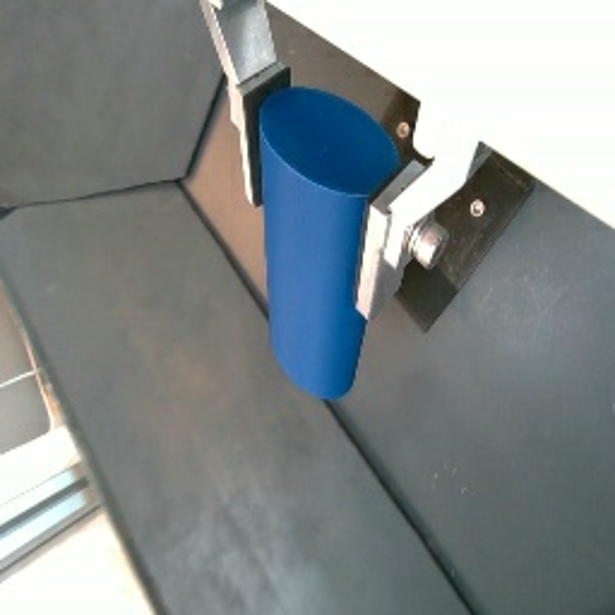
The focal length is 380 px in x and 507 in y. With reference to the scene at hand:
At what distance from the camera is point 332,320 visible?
0.149 metres

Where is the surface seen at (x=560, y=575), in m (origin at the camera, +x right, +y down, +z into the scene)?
(0.205, 0.159, 0.293)

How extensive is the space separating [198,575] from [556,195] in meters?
0.371

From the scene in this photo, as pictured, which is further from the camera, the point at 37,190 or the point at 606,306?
the point at 37,190

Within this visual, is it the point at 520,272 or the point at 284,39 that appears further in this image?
the point at 284,39

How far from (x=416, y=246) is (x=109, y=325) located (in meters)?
0.380

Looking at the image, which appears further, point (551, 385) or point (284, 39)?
point (284, 39)

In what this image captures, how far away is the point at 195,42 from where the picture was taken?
1.253 feet

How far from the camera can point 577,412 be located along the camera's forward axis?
0.274 metres

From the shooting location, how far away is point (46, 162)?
0.429 metres

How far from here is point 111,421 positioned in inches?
14.66

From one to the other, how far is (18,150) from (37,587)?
349 mm

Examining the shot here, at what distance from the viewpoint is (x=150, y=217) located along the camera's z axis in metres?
0.443

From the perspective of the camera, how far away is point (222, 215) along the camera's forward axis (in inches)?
17.01

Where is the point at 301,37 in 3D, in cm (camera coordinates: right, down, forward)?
(0.1, -19.2, 35.3)

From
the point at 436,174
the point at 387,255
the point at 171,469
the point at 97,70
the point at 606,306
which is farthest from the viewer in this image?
the point at 97,70

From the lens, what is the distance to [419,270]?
0.305m

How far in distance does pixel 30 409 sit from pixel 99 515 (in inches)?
35.47

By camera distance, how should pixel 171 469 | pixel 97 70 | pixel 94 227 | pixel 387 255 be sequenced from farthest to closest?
pixel 94 227
pixel 97 70
pixel 171 469
pixel 387 255

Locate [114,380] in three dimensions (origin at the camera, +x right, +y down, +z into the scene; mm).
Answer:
(-192, 57, 384)

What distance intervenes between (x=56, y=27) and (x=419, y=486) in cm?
48.5

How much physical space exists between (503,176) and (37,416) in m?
1.308

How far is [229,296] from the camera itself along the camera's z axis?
0.412 meters
